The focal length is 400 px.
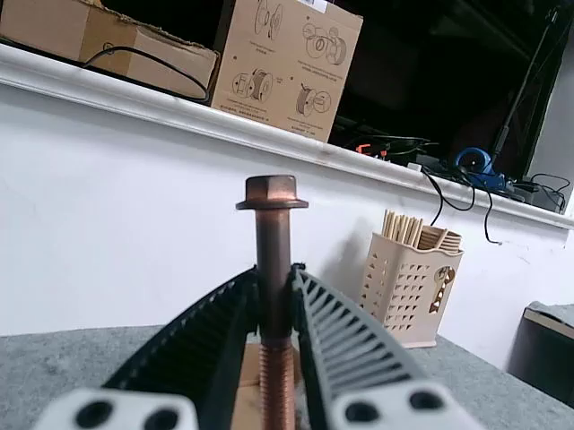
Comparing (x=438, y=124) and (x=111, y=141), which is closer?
(x=111, y=141)

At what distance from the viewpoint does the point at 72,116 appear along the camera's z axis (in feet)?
1.355

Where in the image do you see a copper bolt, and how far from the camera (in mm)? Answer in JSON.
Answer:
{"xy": [271, 216], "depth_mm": 114}

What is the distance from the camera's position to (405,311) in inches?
24.54

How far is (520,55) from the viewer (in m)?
1.140

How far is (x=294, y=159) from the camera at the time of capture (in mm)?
590

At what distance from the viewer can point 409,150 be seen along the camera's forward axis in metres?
0.714

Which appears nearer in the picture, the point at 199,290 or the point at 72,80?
the point at 72,80

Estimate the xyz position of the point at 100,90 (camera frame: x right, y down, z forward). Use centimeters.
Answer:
(-18.8, -12.5, 40.7)

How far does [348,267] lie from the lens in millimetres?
715

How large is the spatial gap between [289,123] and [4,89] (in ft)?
1.145

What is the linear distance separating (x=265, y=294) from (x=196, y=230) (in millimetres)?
422

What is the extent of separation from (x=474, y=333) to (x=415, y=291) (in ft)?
1.762

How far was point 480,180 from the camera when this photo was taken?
87.9 centimetres

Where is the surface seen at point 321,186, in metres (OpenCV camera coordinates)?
(0.053, -0.045, 0.632)

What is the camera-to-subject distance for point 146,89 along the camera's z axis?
431 mm

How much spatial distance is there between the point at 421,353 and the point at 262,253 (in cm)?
60.4
